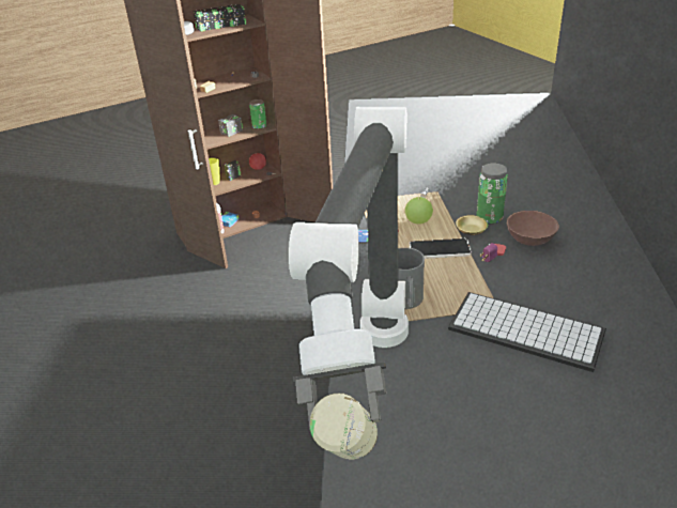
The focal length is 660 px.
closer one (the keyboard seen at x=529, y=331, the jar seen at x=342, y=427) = jar
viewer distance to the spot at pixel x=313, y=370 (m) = 0.8
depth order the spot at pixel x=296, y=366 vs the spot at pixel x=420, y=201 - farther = spot at pixel x=296, y=366
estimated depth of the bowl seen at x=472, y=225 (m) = 1.8
